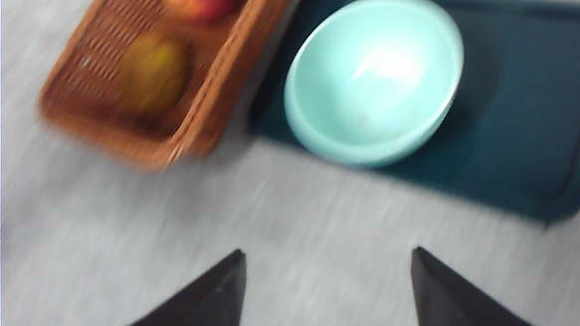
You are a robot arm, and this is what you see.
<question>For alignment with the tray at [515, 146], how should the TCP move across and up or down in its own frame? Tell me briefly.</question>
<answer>Go 13.0 cm to the right and 3.4 cm down.</answer>
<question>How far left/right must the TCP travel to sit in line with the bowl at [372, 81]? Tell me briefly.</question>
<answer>For the bowl at [372, 81]: 3.8 cm to the right.</answer>
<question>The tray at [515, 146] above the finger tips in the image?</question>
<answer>Yes.</answer>
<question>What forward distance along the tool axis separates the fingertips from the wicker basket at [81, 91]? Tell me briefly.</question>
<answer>Around 33.0 cm forward.</answer>
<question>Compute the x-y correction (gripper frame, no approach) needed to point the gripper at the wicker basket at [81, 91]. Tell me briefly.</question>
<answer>Shift 24.0 cm to the left and 2.9 cm down.</answer>
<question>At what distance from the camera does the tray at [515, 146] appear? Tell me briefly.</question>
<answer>31.0 cm.</answer>
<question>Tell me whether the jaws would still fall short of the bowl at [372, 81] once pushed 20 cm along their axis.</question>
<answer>yes</answer>
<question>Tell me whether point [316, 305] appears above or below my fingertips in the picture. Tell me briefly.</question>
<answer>In the picture, point [316, 305] is below the fingertips.</answer>
